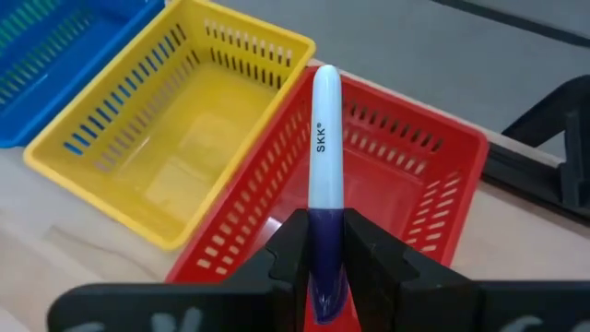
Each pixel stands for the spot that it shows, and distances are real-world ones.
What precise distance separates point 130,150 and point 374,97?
180 millimetres

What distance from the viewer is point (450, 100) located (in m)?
1.259

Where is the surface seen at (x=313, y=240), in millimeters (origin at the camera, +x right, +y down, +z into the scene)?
(6, 24, 97)

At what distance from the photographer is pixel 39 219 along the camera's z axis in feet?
0.692

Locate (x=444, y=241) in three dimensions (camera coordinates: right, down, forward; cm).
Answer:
(7.3, 3.6, 14.6)

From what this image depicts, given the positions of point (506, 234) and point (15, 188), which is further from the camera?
point (15, 188)

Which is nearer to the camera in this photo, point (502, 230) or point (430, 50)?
point (502, 230)

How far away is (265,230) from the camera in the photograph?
0.665 feet

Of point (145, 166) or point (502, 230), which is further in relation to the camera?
point (145, 166)

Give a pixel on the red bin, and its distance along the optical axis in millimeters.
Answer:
[432, 175], 200 millimeters

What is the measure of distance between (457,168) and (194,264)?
15.6 centimetres

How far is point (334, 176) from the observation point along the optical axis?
9.9 cm

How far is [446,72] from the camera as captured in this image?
4.325 ft

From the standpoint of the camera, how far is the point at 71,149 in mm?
189

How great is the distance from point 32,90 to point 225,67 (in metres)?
0.167

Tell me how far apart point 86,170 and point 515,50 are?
67.49 inches

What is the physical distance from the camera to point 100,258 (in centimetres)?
19.9

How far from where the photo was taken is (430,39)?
1398 millimetres
